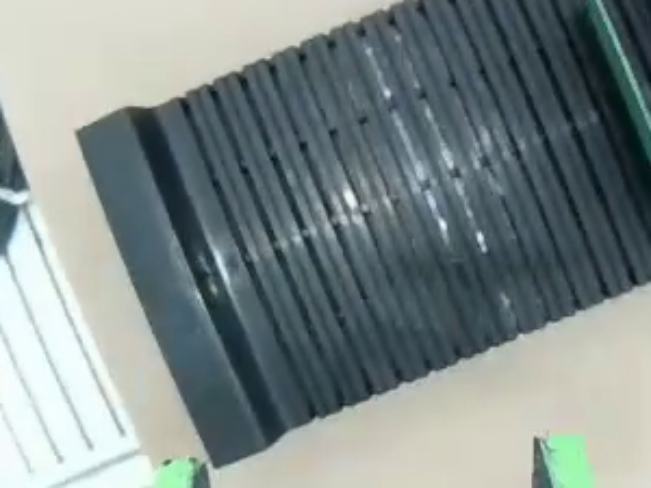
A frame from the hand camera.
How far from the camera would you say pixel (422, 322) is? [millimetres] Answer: 382 mm.
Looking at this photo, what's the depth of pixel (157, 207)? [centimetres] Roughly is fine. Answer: 37 cm.
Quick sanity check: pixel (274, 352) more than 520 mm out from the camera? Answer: No.
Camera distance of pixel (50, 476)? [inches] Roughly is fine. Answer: 23 in.
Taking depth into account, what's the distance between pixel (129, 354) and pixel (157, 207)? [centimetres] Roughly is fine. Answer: 10 cm.
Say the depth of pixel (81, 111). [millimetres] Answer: 420 mm.
